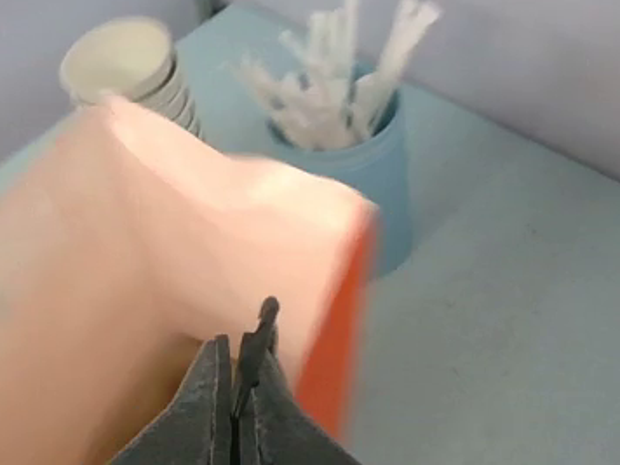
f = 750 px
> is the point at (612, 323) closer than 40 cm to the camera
no
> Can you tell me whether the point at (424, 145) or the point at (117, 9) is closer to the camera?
point at (424, 145)
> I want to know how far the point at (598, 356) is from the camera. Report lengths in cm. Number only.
58.8
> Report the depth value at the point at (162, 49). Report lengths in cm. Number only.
56.9
